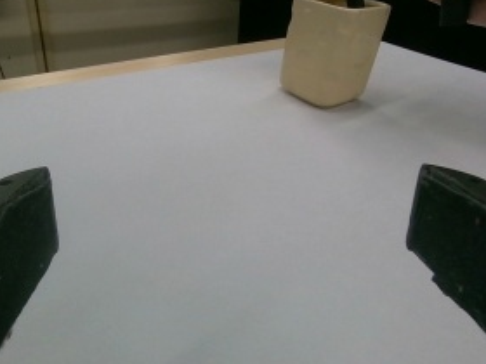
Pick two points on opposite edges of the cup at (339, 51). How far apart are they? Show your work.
True size: about 9.5 cm
Edge pixels: (286, 40), (373, 59)
Apparent size = sqrt((373 - 286)^2 + (59 - 40)^2) = 89 px
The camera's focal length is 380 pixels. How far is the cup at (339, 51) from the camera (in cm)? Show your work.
Depth = focal length * true size / apparent size = 380 * 9.5 / 89 = 40.6 cm
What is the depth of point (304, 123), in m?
0.39
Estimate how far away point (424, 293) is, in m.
0.22
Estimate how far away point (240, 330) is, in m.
0.19
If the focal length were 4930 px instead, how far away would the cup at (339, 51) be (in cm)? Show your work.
Depth = focal length * true size / apparent size = 4930 * 9.5 / 89 = 526.2 cm
